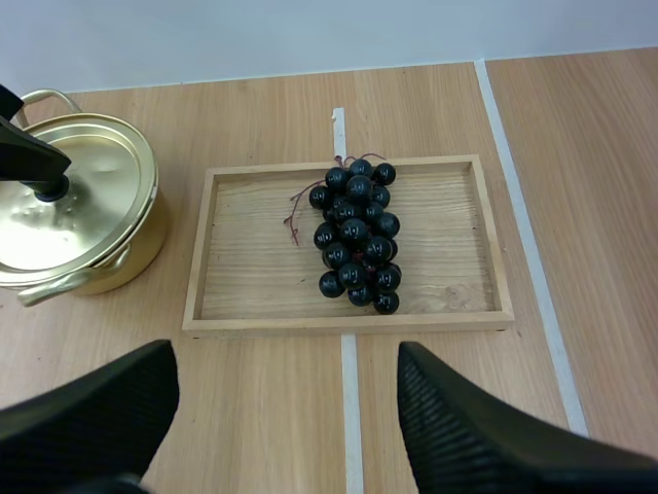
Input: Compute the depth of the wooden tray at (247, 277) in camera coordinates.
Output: about 35.2 centimeters
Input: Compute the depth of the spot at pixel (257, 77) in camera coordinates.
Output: about 47.2 centimeters
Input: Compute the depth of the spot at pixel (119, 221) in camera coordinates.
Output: about 31.2 centimeters
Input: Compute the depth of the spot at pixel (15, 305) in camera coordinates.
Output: about 36.7 centimeters
